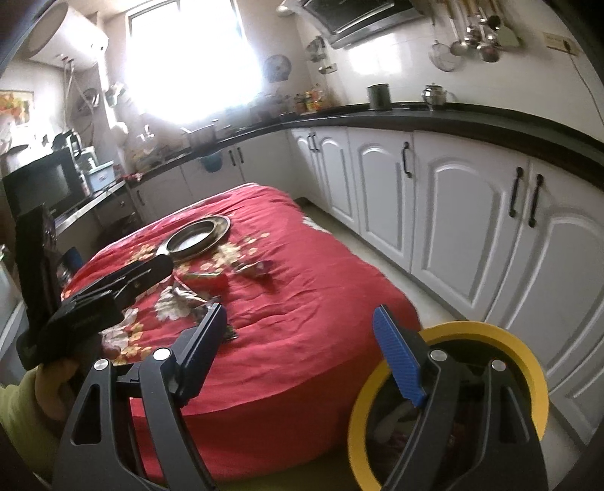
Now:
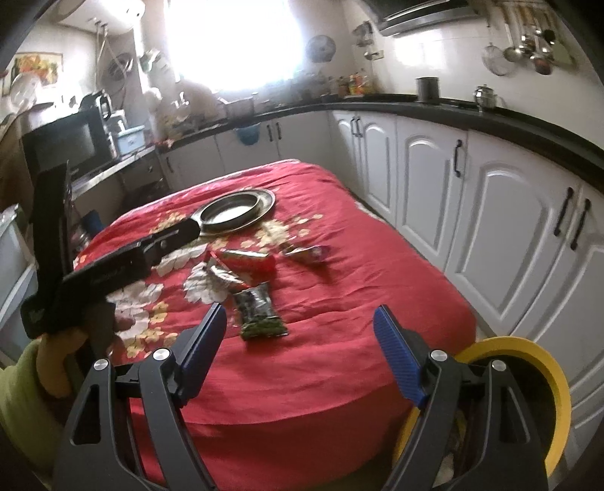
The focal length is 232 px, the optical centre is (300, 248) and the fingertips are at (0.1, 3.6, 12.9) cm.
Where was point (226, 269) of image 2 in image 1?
[187, 289]
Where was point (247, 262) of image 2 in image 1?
[204, 281]
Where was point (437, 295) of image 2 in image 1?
[370, 292]
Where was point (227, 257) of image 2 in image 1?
[187, 278]
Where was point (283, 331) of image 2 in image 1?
[232, 335]
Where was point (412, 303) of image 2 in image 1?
[343, 301]
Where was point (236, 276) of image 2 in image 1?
[196, 294]
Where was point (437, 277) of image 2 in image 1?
[373, 275]
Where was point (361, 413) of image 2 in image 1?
[302, 399]
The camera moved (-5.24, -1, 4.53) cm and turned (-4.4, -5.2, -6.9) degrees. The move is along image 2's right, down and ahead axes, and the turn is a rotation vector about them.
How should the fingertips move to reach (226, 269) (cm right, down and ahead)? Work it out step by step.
In image 1: (187, 289)
Lens distortion: too large to triangulate
Depth ≈ 30.9 cm
Right of the camera ≈ -10.2 cm
Down from the camera ≈ 2.9 cm
From the fingertips = (right, down, depth) - fingertips = (-10.2, 2.9, 30.9) - (0.1, 3.6, 12.9) = (-10.3, -0.7, 18.0) cm
Would the fingertips close on that exact spot? no
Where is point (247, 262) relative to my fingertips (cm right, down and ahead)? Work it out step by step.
In image 1: (204, 281)
Lens distortion: too large to triangulate
Depth ≈ 31.1 cm
Right of the camera ≈ -7.3 cm
Down from the camera ≈ 1.9 cm
From the fingertips = (right, down, depth) - fingertips = (-7.3, 1.9, 31.1) - (0.1, 3.6, 12.9) = (-7.4, -1.7, 18.2) cm
Would the fingertips close on that exact spot? no
